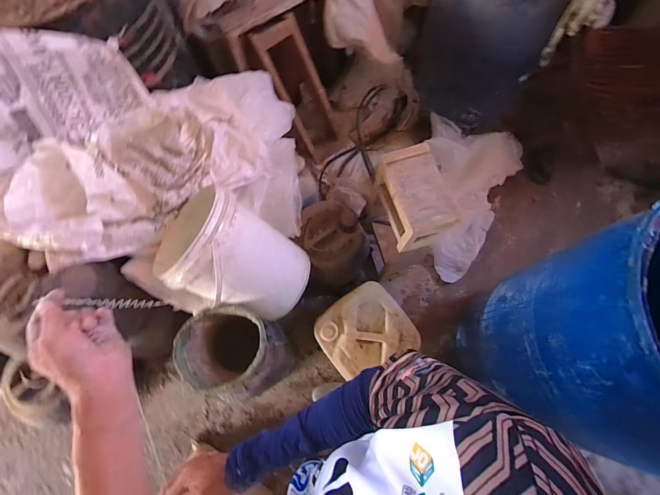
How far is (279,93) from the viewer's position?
131.3 cm

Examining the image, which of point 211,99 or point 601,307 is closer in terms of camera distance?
point 601,307

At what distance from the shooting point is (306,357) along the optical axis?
140.7cm

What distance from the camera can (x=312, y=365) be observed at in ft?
4.59

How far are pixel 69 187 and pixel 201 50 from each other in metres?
0.75

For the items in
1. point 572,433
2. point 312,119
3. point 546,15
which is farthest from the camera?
point 312,119

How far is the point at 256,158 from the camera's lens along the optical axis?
110.2 cm

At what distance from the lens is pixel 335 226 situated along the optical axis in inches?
47.65

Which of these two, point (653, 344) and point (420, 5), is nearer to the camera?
point (653, 344)

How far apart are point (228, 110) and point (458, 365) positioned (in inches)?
51.68

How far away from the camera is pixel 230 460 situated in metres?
0.45

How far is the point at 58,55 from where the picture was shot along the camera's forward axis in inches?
33.77

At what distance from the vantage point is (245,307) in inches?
37.90

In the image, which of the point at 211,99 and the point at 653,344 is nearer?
the point at 653,344

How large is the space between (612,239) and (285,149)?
967mm

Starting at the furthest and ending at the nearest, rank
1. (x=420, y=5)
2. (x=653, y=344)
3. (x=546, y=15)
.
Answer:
(x=420, y=5)
(x=546, y=15)
(x=653, y=344)

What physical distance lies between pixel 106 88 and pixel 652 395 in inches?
55.73

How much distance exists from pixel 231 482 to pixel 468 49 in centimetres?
151.6

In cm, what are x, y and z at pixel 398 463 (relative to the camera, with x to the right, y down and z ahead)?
(4.9, 15.3, 23.3)

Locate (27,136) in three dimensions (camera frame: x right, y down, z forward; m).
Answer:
(-0.816, -0.301, 0.882)

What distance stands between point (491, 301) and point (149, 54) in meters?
1.38

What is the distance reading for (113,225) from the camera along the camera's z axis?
917mm

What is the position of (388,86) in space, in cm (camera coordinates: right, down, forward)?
(26.3, -73.0, 147.9)
